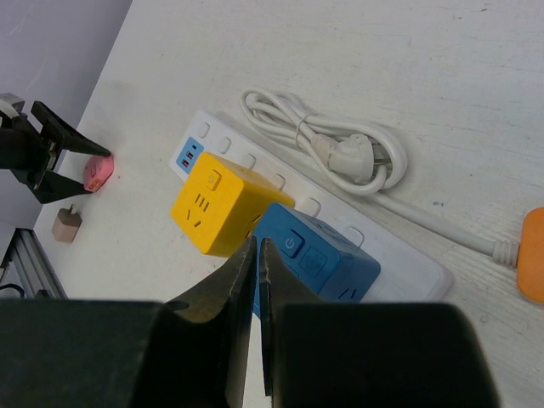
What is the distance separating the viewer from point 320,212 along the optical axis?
24.8 centimetres

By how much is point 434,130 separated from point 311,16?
192 mm

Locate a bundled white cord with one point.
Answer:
(340, 145)

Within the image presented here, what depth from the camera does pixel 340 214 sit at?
0.783ft

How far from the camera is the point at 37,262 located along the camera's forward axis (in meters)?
0.620

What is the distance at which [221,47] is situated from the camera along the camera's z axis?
430mm

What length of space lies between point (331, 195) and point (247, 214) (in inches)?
2.55

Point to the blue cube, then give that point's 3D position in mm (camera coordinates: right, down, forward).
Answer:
[327, 263], at (28, 28, 170)

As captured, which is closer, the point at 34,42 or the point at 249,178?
the point at 249,178

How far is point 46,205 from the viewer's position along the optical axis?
67.2 cm

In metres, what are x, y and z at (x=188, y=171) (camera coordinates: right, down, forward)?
(-0.090, -0.040, 0.357)

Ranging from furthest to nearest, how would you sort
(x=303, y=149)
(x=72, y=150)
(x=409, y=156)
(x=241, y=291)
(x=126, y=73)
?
(x=126, y=73), (x=72, y=150), (x=303, y=149), (x=409, y=156), (x=241, y=291)

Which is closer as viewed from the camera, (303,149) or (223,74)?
(303,149)

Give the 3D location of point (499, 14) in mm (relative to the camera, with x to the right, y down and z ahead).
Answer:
(160, -138, 233)

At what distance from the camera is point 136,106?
21.04 inches

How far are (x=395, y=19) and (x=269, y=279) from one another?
283mm

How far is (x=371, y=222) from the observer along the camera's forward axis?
225 mm

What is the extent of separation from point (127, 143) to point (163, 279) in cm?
24.9

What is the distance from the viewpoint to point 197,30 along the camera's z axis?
0.475 meters
